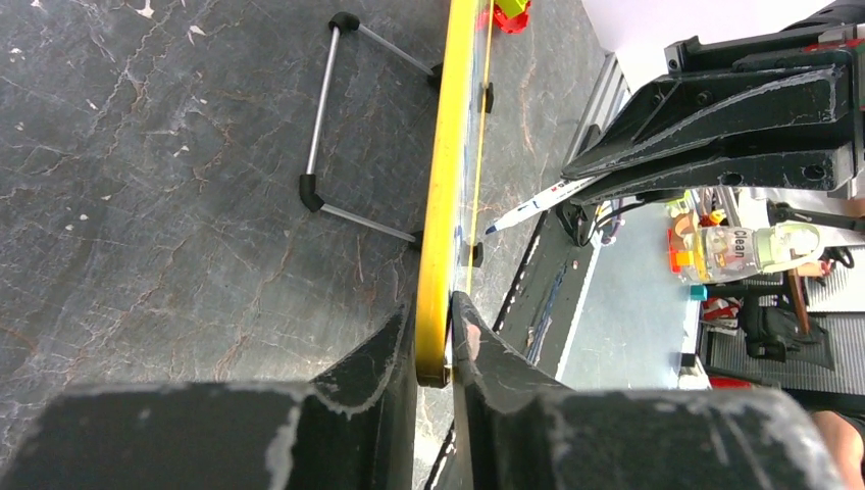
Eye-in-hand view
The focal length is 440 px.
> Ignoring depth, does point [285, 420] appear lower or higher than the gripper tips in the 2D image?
lower
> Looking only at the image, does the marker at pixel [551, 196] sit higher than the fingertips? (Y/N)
Y
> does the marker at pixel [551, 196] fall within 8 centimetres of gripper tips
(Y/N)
N
